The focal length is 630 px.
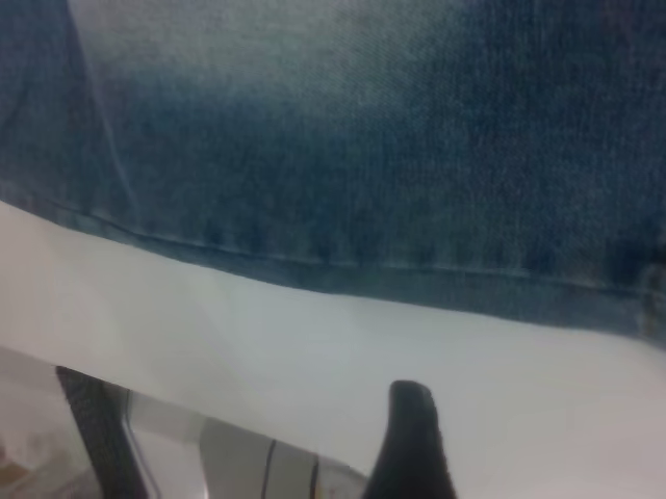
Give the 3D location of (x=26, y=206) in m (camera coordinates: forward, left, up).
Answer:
(0.330, 0.155, 0.025)

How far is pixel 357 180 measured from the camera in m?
0.21

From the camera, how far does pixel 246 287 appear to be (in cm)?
27.7

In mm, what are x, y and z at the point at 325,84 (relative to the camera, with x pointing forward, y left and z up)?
(210, 1, 56)

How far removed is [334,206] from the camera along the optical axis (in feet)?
0.73

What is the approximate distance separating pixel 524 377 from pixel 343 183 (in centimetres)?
9.2

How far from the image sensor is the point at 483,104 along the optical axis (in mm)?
188

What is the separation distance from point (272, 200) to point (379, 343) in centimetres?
7.1

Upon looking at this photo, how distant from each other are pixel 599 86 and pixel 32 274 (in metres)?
0.30

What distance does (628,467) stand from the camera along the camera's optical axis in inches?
8.51

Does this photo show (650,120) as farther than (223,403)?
No

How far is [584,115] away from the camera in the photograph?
17.5cm

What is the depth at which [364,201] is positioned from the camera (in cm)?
21.6

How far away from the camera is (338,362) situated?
26.5cm

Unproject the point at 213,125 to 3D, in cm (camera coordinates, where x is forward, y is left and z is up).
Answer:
(23.8, 4.3, 4.9)

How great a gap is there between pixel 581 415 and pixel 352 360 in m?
0.09

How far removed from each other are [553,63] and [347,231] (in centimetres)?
8.5

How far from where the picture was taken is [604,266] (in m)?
0.18

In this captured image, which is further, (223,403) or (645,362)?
(223,403)

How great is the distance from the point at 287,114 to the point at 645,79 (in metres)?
0.11

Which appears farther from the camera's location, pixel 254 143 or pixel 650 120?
pixel 254 143
